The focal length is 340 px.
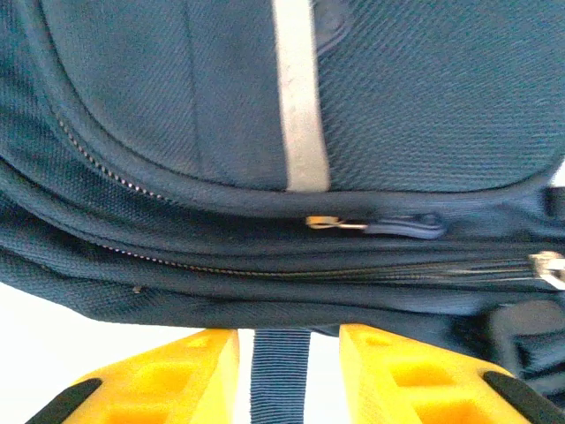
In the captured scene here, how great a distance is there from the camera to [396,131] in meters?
0.088

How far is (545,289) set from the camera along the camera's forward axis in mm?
104

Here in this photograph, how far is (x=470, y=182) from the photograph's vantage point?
0.091 m

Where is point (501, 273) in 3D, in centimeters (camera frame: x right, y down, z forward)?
(6.6, 1.8, 10.3)

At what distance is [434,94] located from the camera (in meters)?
0.090

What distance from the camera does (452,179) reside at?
9.0 centimetres

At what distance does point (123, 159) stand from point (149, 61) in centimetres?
3.0

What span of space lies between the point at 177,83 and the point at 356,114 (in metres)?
0.046

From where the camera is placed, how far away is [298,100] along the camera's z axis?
0.079 metres

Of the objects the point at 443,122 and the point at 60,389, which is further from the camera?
the point at 60,389

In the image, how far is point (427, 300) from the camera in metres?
0.096

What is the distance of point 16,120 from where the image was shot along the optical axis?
80mm

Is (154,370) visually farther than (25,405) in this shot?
No

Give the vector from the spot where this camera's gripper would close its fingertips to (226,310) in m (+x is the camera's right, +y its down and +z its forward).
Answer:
(-0.017, -0.009, -0.005)

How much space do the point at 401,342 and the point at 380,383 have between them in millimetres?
16

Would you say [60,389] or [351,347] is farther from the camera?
[60,389]

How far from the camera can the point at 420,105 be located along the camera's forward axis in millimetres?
89

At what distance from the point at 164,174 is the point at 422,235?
7.1 centimetres

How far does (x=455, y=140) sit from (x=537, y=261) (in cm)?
5.0

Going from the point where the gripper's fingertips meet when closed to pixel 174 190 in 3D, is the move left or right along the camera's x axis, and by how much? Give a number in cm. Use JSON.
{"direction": "left", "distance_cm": 2.7}

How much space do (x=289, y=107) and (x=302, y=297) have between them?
0.048 meters

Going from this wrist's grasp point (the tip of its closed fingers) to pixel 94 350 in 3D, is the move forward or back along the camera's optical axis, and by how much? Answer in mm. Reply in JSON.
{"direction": "forward", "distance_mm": 34}

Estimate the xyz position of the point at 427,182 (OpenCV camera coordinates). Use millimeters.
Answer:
(36, -8, 88)

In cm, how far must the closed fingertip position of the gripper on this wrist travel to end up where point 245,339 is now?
3.9

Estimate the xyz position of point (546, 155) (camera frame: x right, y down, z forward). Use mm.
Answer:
(78, -17, 101)
